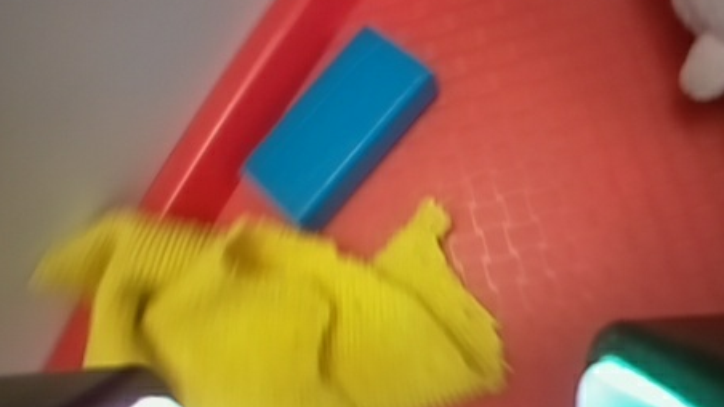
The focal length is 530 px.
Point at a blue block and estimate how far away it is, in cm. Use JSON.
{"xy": [345, 125], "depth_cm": 16.5}
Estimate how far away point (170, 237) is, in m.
0.158
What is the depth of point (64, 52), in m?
0.137
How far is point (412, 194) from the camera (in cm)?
16.6
